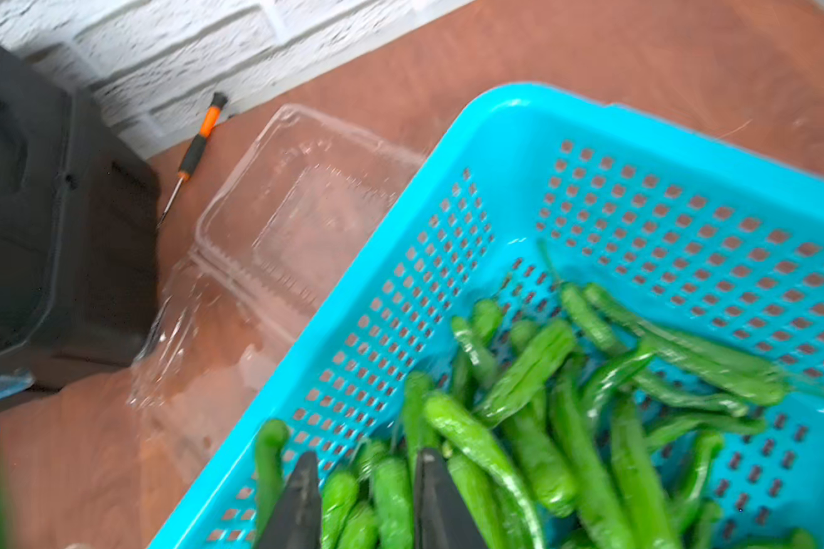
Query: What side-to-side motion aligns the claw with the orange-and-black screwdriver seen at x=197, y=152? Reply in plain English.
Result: Approximately 0.183 metres left.
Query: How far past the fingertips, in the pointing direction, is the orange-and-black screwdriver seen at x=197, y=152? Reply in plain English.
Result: 0.346 metres forward.
